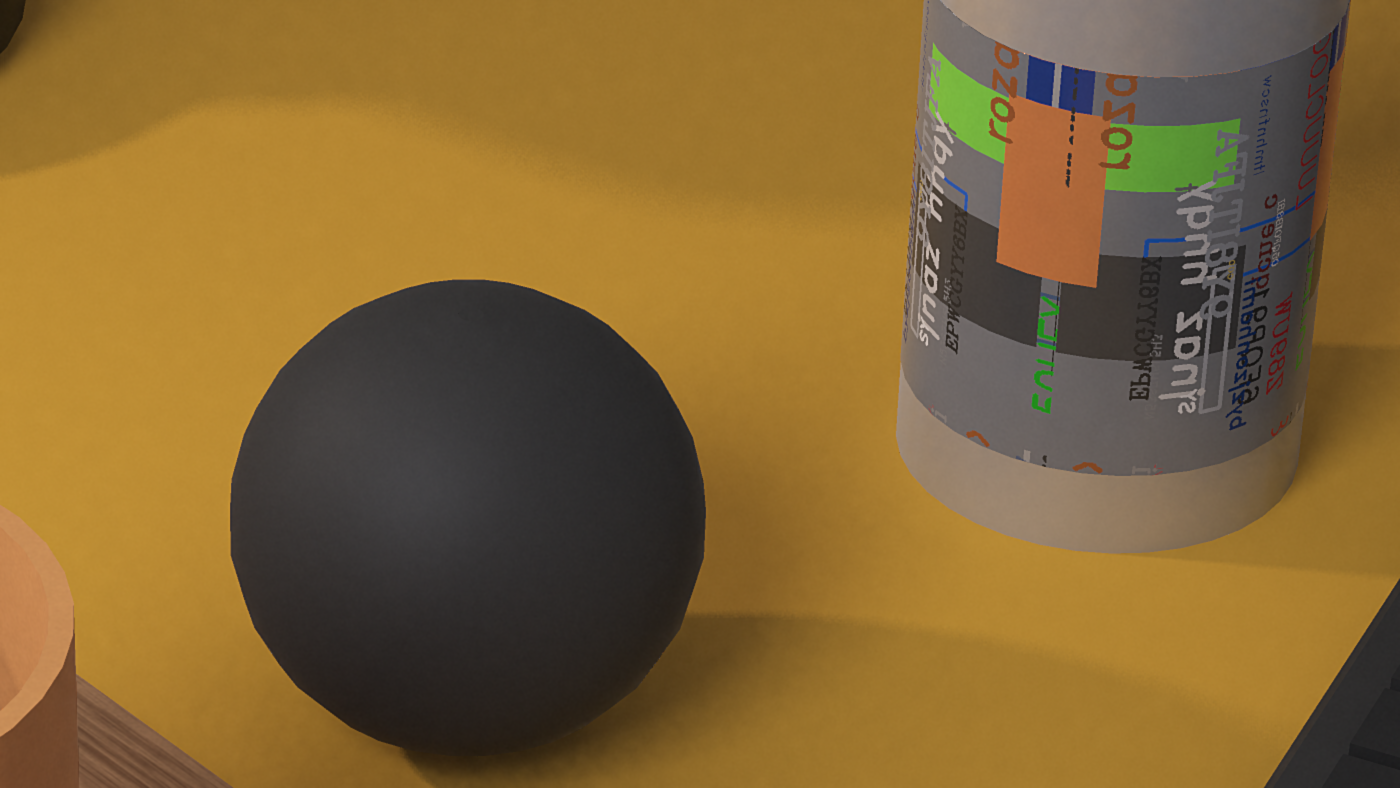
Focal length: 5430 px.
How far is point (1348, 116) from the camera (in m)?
1.002
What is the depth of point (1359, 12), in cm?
103.7
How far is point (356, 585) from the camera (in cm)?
78.2
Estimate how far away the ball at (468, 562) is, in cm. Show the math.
Actual size ~ 7.0 cm
Edge pixels: (468, 279), (468, 755)
Size in the image = 755 - 279 = 476 px
Depth = focal length * actual size / size in the image = 5430 * 7.0 / 476 = 79.9 cm
